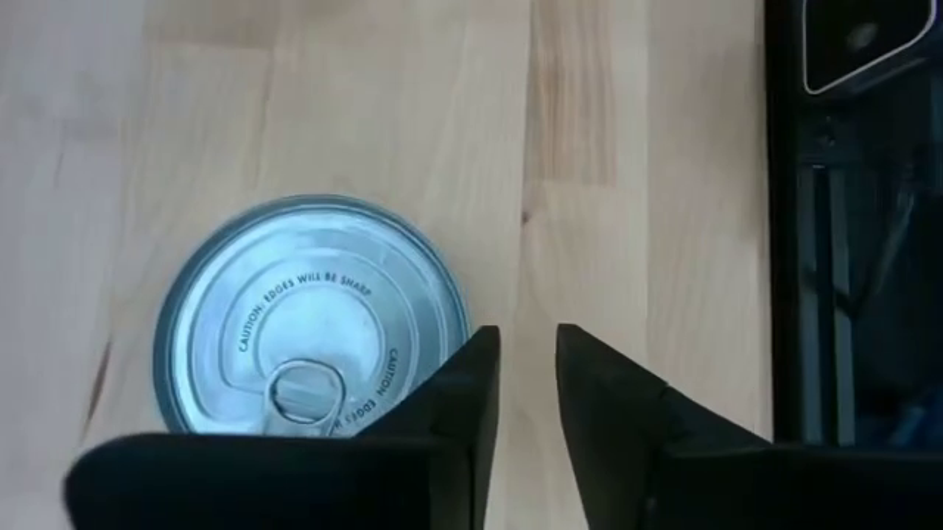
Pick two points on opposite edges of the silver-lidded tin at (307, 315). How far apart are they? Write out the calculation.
Real size ≈ 8.2 cm
Endpoints: (161, 315), (464, 315)
Apparent size = 464 - 161 = 303 px
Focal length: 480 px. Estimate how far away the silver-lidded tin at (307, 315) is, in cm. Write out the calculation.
Depth = focal length × real size / apparent size = 480 × 8.2 / 303 = 13.0 cm
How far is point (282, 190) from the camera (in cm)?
16.7
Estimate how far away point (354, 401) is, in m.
0.129
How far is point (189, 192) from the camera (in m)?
0.165
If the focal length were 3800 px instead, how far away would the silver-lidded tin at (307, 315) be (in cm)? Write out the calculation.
Depth = focal length × real size / apparent size = 3800 × 8.2 / 303 = 102.8 cm
